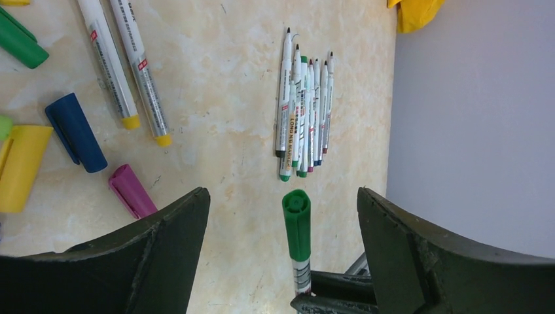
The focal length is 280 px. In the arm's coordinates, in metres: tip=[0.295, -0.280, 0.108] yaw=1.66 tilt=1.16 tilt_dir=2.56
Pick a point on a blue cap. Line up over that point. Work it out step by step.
Blue cap: at (64, 111)
Where the gripper would land: (174, 178)
Gap right in the image: about -0.070 m
Gap up in the image: about 0.042 m
Image right, in the arm's axes = (cos(yaw), sin(yaw)) = (cos(1.66), sin(1.66)) = (-0.089, 0.996)
Image up, in the arm's axes = (-sin(yaw), cos(yaw)) = (-0.996, -0.089)
Move = gap right * image right + gap up * image up = -0.070 * (-0.089, 0.996) + 0.042 * (-0.996, -0.089) = (-0.036, -0.073) m
New position = tip + move = (0.295, -0.280) + (-0.036, -0.073) = (0.259, -0.353) m
Distance to move = sqrt((-0.036)^2 + (-0.073)^2) = 0.081 m
Lined up before moving (within 0.02 m)? 0.081 >= 0.02, so no
